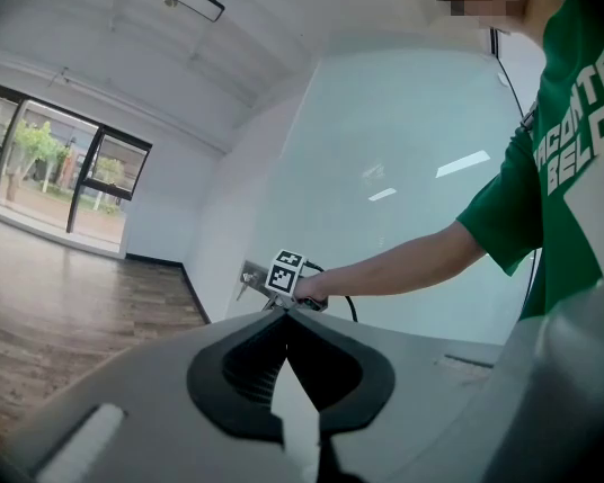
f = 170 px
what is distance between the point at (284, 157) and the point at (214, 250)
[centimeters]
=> Around 128.9 cm
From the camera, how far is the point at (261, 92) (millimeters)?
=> Around 2206 mm
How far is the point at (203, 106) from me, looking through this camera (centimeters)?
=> Around 188.4 cm
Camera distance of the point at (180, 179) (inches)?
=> Around 85.9 in
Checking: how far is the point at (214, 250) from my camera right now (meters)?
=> Around 1.804 m
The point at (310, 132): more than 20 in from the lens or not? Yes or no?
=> Yes
